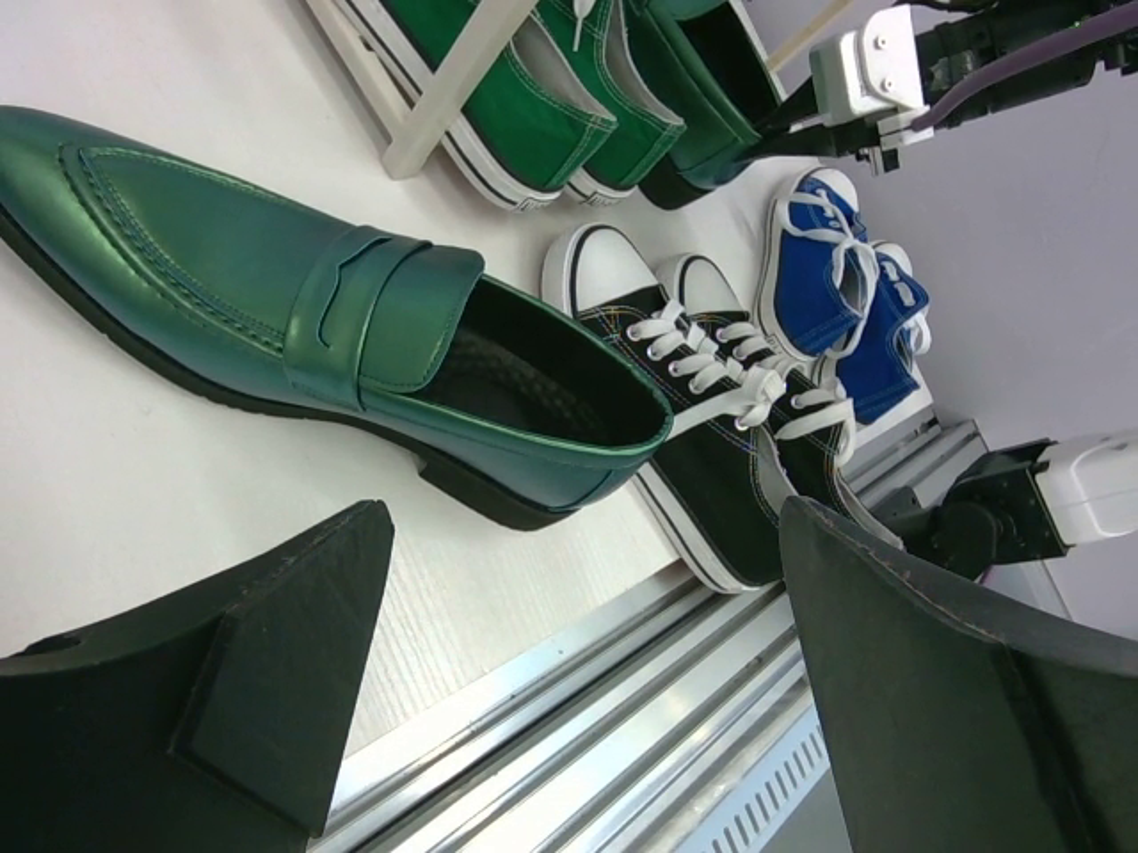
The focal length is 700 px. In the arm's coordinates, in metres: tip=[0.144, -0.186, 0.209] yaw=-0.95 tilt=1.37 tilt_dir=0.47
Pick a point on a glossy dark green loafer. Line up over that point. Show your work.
Glossy dark green loafer: at (271, 306)
Where the gripper would land: (309, 634)
Error right in the picture ≈ -0.053 m
Error up in the picture ≈ 0.108 m
Picture right, in the arm's axes = (cos(yaw), sin(yaw)) = (cos(-0.95), sin(-0.95)) = (0.582, -0.813)
Picture up, in the arm's axes = (-sin(yaw), cos(yaw)) = (0.813, 0.582)
Move = error right × picture right + error up × picture up = -0.053 × (0.582, -0.813) + 0.108 × (0.813, 0.582) = (0.057, 0.106) m
Target = tip + move = (0.144, -0.186) + (0.057, 0.106) = (0.201, -0.080) m
Distance to move = √(0.057² + 0.106²) = 0.120 m
Lined up before moving (within 0.02 m)? 0.120 ≥ 0.02, so no
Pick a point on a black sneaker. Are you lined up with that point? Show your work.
Black sneaker: at (717, 487)
Where the gripper would land: (309, 634)
Error right in the picture ≈ 0.206 m
Error up in the picture ≈ 0.099 m
Picture right, in the arm's axes = (cos(yaw), sin(yaw)) = (cos(-0.95), sin(-0.95)) = (0.582, -0.813)
Picture up, in the arm's axes = (-sin(yaw), cos(yaw)) = (0.813, 0.582)
Move = error right × picture right + error up × picture up = 0.206 × (0.582, -0.813) + 0.099 × (0.813, 0.582) = (0.200, -0.110) m
Target = tip + move = (0.144, -0.186) + (0.200, -0.110) = (0.344, -0.296) m
Distance to move = √(0.200² + (-0.110)²) = 0.228 m
Lined up (within 0.02 m)? 0.228 ≥ 0.02, so no
